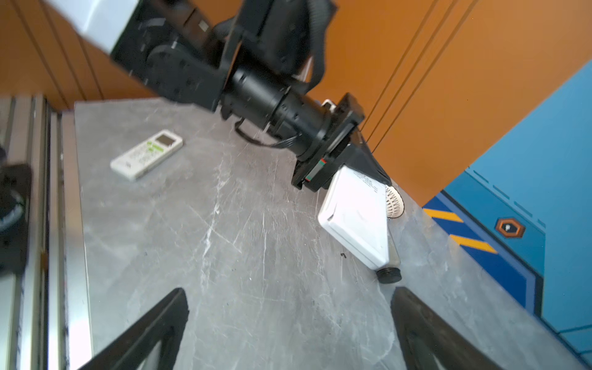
Q: How far is it from the spot at pixel (235, 196) over to the spot at pixel (325, 165)?
A) 75.7 centimetres
B) 45.9 centimetres
C) 27.8 centimetres
A: C
Q: How far is it from the spot at pixel (366, 355) over to the spot at pixel (468, 206)?
A) 40.6 centimetres
B) 64.3 centimetres
C) 101.9 centimetres
D) 161.5 centimetres
A: A
Q: How far is it from the spot at pixel (405, 202) over to the spot at pixel (206, 305)?
A) 53.9 centimetres
B) 13.5 centimetres
C) 27.0 centimetres
A: A
Q: Depth estimate for the spot at pixel (52, 169), please.
A) 11.9 centimetres
B) 68.3 centimetres
C) 38.1 centimetres
D) 21.2 centimetres
A: C
